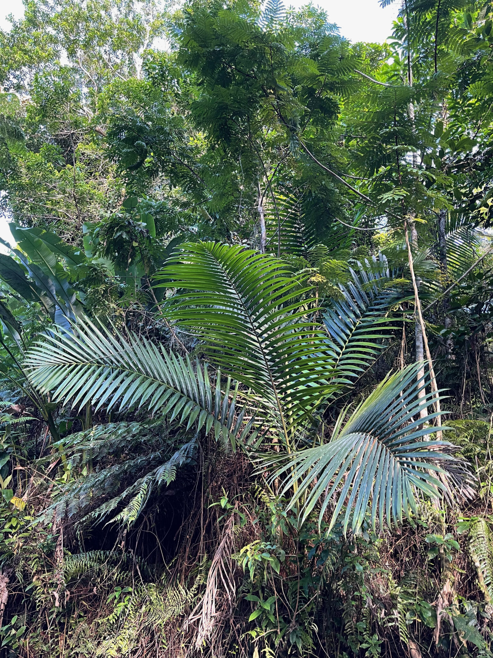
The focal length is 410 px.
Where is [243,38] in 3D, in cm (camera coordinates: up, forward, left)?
(164, 232, 2)

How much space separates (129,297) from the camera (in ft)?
9.95

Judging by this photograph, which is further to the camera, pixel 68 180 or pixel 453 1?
pixel 68 180

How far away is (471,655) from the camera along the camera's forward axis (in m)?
1.61

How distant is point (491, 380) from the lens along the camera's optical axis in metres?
2.56

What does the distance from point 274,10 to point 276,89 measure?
453 mm

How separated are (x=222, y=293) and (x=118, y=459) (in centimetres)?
161

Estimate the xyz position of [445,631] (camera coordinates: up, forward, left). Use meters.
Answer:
(-1.23, 1.67, -0.81)

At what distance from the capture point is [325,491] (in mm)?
1887

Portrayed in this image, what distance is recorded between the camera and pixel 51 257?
3455 mm

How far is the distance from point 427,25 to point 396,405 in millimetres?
2524

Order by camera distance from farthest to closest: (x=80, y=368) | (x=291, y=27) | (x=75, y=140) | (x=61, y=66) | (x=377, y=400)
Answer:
1. (x=61, y=66)
2. (x=75, y=140)
3. (x=291, y=27)
4. (x=80, y=368)
5. (x=377, y=400)

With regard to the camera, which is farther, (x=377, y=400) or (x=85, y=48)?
(x=85, y=48)

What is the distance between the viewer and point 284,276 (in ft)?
6.98

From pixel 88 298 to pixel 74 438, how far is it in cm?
97

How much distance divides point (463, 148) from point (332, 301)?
4.40ft

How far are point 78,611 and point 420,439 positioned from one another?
6.94 ft

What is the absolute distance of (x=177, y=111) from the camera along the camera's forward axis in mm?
4582

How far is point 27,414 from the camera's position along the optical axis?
351 centimetres

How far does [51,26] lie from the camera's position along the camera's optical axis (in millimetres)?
10820

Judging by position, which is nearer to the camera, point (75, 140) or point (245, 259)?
point (245, 259)

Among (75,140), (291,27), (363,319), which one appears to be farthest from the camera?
(75,140)

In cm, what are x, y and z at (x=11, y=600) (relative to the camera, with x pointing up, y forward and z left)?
(-164, 248, 142)
